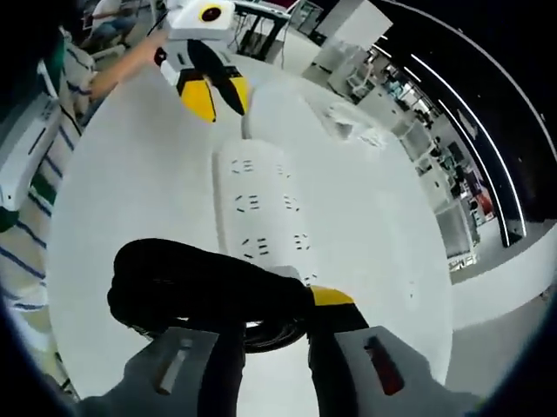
proximity winner the spot at pixel 206,91 vs the spot at pixel 365,101: spot at pixel 206,91
the spot at pixel 198,213 z-depth (inches): 7.3
the spot at pixel 387,311 to the spot at pixel 410,90 straight line (inches): 203.3
the spot at pixel 387,311 depth estimate (inches): 9.8
3D dist the spot at pixel 198,213 to the spot at pixel 365,101 (inches): 120.1
direct distance the spot at pixel 206,91–the spot at pixel 215,68 (inches): 2.1
